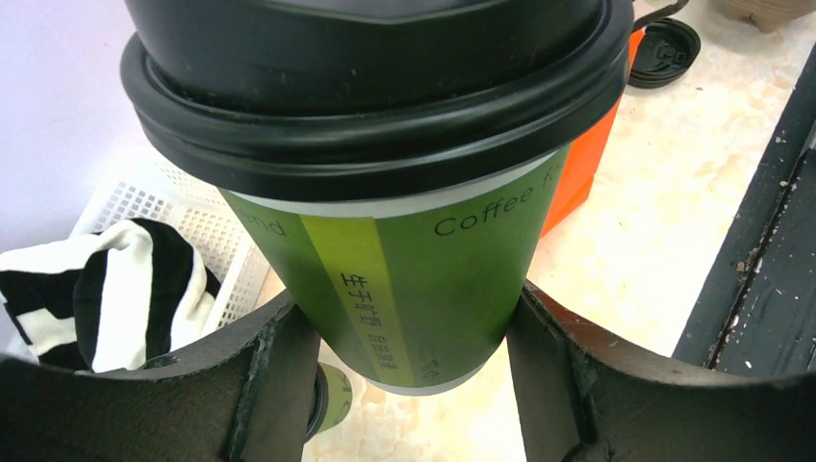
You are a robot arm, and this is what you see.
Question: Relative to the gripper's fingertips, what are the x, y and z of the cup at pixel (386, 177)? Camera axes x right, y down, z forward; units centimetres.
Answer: (-0.3, -2.6, -9.9)

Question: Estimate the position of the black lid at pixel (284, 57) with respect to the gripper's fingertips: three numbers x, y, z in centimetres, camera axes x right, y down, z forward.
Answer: (-1.4, -3.8, -10.4)

